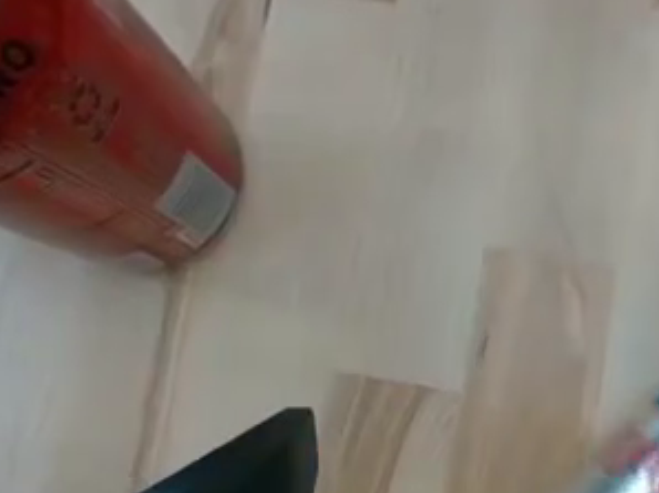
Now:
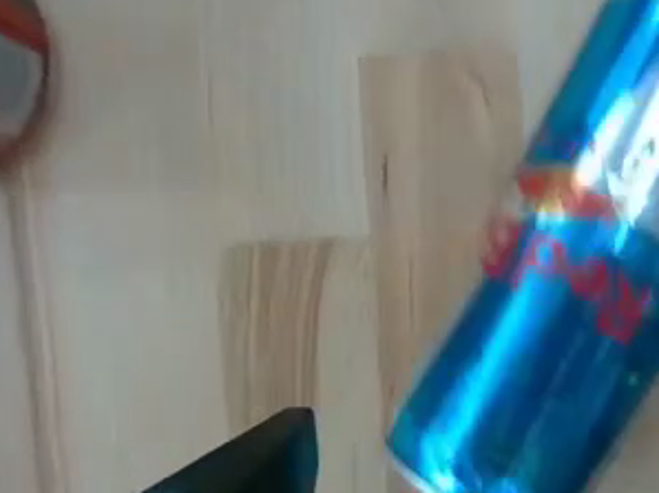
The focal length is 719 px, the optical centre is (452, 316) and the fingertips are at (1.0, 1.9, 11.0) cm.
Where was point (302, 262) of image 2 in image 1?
[397, 401]
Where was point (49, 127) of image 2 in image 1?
[221, 243]
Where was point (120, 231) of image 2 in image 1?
[253, 339]
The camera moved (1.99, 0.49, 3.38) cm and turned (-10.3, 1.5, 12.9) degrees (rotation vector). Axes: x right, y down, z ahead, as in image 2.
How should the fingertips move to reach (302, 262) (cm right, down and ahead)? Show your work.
Match in image 1: (397, 401)
Lens distortion: small
Corrected for the turn = (397, 401) rotated by (10.3, -1.5, -12.9) degrees = (384, 285)
Shift in x = 384 - 302 = 82 px
Pixels from centre = 384 - 452 = -68 px
Depth = (focal length * move right - pixels from centre * move ahead) / shift = (719 * 1.99 - (-68) * 3.38) / 82 = (1430.81 - (-229.84)) / 82 = 1660.65 / 82 = 20.3 cm
Right of the camera = (x - centre x) * depth / focal length = (302 - 452) * 20.3 / 719 = -4.2 cm
Down from the camera = (y - centre y) * depth / focal length = (262 - 316) * 20.3 / 719 = -1.5 cm
Offset = (right, down, depth) - fingertips = (-4.2, -1.5, 20.3) - (1.0, 1.9, 11.0) = (-5.2, -3.4, 9.3) cm
Between the fingers? no
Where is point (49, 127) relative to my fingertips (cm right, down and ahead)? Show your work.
Match in image 1: (221, 243)
Lens distortion: small
Corrected for the turn = (221, 243) rotated by (10.3, -1.5, -12.9) degrees = (167, 167)
Shift in x = 167 - 49 = 118 px
Pixels from centre = 167 - 452 = -285 px
Depth = (focal length * move right - pixels from centre * move ahead) / shift = (719 * 1.99 - (-285) * 3.38) / 118 = (1430.81 - (-963.3)) / 118 = 2394.11 / 118 = 20.3 cm
Right of the camera = (x - centre x) * depth / focal length = (49 - 452) * 20.3 / 719 = -11.4 cm
Down from the camera = (y - centre y) * depth / focal length = (127 - 316) * 20.3 / 719 = -5.3 cm
Offset = (right, down, depth) - fingertips = (-11.4, -5.3, 20.3) - (1.0, 1.9, 11.0) = (-12.4, -7.2, 9.3) cm
Between the fingers? no
